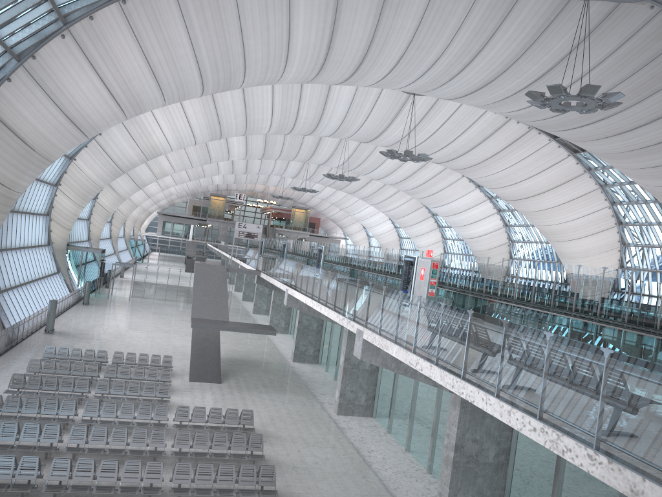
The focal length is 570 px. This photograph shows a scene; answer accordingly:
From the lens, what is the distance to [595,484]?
11686 mm

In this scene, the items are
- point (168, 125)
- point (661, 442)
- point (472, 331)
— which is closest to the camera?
point (661, 442)

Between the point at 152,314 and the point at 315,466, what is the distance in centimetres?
2941

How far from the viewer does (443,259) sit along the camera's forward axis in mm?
23958

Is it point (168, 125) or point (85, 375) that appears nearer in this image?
point (85, 375)

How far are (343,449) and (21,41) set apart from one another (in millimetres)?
19084

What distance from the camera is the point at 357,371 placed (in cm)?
2401

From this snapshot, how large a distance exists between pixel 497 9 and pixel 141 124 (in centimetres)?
2640

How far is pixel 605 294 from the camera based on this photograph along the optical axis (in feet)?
48.2

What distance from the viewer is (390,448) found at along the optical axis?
2062cm

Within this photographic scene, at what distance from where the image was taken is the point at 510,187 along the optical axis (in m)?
53.4

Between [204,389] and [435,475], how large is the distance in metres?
10.9

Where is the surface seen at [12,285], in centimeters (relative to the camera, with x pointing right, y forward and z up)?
(-1824, 3284, -213)

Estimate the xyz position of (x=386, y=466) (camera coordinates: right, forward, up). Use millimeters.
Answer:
(1833, 18797, -7132)

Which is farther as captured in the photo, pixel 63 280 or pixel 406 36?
pixel 63 280

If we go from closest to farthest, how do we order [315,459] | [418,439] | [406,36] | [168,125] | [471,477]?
[471,477] < [315,459] < [418,439] < [406,36] < [168,125]

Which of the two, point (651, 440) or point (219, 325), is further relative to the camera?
point (219, 325)

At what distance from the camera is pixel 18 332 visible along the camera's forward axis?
28792 mm

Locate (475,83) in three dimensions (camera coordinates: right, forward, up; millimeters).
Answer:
(8093, 32112, 9216)

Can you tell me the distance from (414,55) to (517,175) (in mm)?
25589

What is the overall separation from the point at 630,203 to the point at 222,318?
38.2 meters

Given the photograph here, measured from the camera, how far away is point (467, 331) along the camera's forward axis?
28.7 ft

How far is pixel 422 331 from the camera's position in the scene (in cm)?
1032
